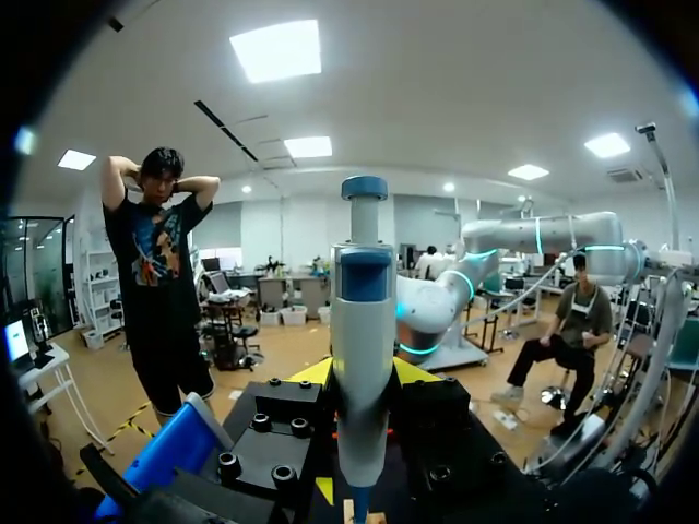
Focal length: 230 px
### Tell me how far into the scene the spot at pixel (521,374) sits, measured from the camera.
I'd estimate 1.38 m.

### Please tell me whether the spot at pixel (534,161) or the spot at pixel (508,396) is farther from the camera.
The spot at pixel (534,161) is further away.

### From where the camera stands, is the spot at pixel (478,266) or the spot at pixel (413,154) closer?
The spot at pixel (478,266).

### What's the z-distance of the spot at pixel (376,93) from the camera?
The camera is 1.64 m from the spot at pixel (376,93).

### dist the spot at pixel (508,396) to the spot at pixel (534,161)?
They're about 3.36 m apart.

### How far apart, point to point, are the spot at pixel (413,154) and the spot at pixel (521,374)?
My estimate is 3.19 m.

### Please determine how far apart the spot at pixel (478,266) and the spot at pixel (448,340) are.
2.13 m or so.

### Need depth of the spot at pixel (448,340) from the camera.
The depth is 2.45 m.

